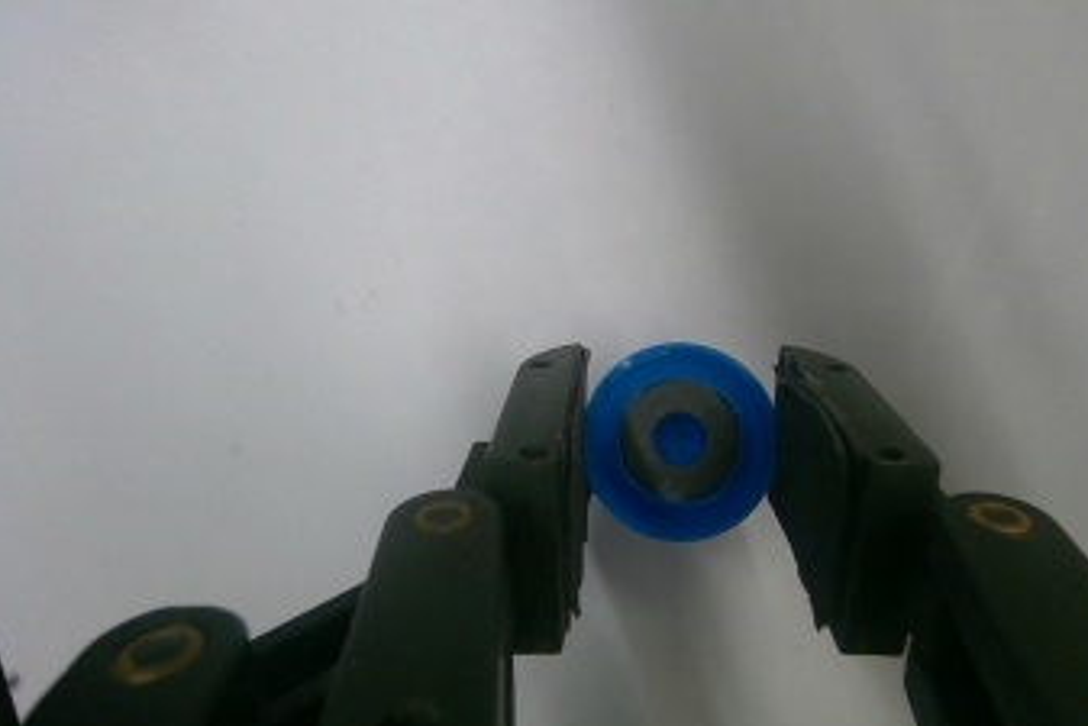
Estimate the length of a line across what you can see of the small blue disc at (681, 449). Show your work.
Actual size: about 2.7 cm
Edges: (681, 343), (681, 540)
Apparent size = 540 - 343 = 197 px
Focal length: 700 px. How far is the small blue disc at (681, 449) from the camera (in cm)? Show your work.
Distance = focal length * actual size / apparent size = 700 * 2.7 / 197 = 9.6 cm
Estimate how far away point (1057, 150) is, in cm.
13.7
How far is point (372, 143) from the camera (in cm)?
12.9
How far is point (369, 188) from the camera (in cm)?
12.8
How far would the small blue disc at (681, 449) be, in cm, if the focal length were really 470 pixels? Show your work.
Distance = focal length * actual size / apparent size = 470 * 2.7 / 197 = 6.4 cm
